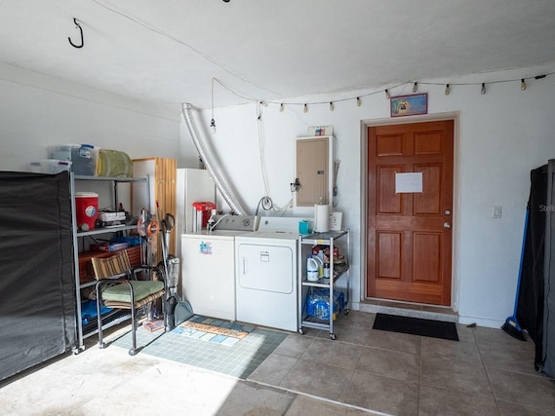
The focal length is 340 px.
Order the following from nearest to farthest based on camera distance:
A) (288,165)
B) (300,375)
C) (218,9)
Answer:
(218,9) → (300,375) → (288,165)

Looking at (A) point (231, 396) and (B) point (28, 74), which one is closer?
(A) point (231, 396)

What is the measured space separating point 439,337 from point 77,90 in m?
4.20

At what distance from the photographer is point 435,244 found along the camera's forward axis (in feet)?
12.2

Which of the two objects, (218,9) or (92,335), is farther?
(92,335)

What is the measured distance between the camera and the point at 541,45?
273 cm

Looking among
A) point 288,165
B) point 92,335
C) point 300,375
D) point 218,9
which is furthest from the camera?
point 288,165

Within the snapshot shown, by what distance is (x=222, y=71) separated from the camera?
3162mm

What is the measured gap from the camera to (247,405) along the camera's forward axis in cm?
219

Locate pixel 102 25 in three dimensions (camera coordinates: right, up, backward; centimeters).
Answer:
(-116, 121, -224)

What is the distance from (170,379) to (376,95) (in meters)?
3.27

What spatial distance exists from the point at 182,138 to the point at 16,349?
10.1 feet

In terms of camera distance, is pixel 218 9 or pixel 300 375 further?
pixel 300 375

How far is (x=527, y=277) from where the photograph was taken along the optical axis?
3095mm

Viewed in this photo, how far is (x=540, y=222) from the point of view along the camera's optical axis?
283 cm

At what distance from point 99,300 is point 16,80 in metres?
2.03

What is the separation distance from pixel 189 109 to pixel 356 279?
2805mm

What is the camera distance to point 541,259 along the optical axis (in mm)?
2726

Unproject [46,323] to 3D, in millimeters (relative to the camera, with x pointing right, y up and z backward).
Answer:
(-1802, -904, -2617)

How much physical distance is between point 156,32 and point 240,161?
2.08 m

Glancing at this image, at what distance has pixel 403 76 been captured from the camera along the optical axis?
11.1 feet

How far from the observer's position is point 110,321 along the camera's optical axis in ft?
10.7

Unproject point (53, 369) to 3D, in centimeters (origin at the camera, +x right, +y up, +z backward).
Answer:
(-173, -125, -259)
